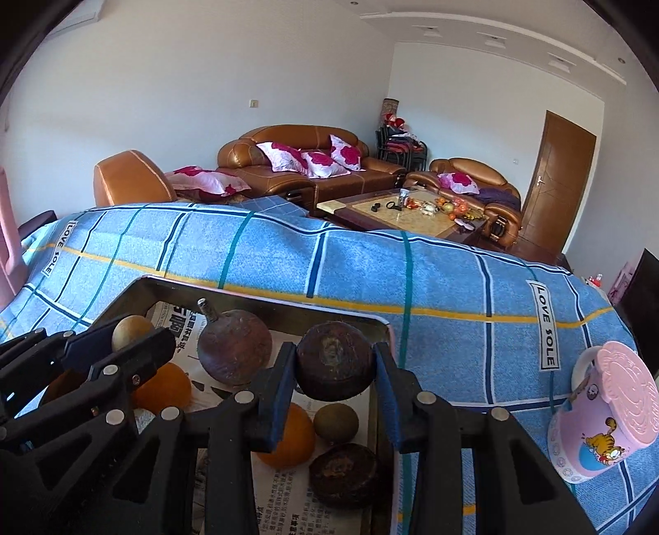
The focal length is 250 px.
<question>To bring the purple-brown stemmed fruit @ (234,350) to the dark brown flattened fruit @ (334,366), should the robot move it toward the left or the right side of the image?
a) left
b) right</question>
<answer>b) right</answer>
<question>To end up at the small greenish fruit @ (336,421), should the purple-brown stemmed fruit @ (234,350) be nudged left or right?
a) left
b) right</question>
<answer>b) right</answer>
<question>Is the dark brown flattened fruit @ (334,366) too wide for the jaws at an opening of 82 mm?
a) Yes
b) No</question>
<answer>b) No</answer>
